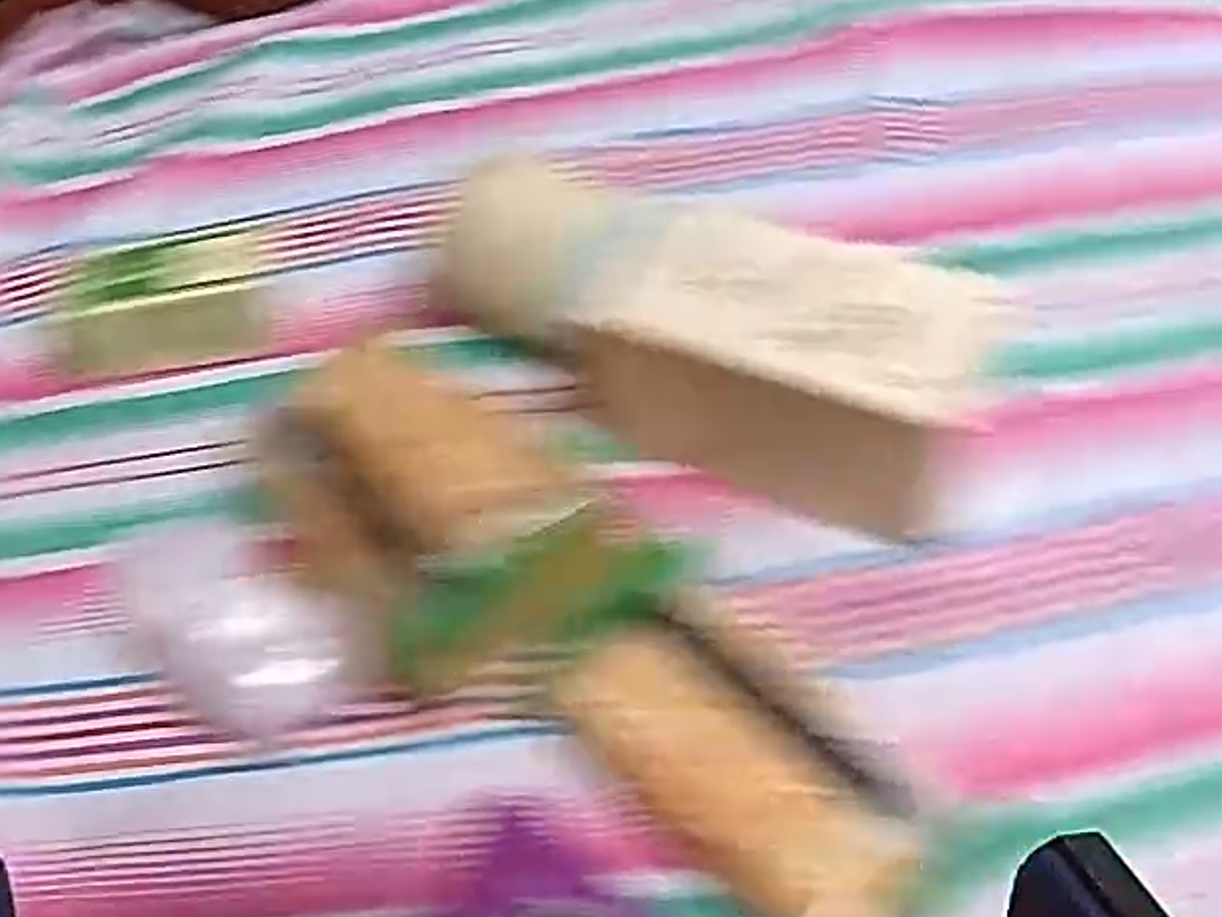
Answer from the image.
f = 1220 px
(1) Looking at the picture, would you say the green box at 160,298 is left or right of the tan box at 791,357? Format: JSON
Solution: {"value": "left"}
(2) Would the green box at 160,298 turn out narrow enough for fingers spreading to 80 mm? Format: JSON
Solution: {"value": true}
